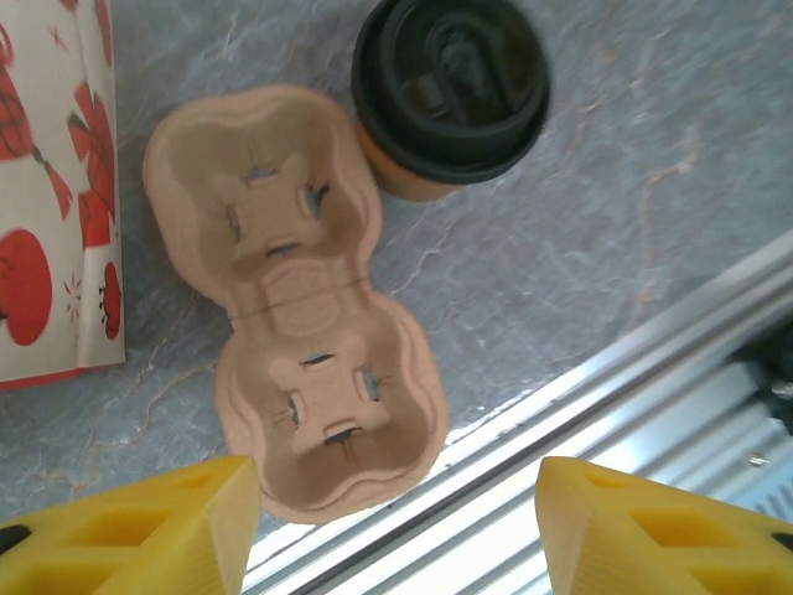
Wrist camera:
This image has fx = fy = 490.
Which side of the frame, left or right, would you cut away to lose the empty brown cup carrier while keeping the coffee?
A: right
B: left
B
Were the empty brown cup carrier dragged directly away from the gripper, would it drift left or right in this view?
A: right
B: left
B
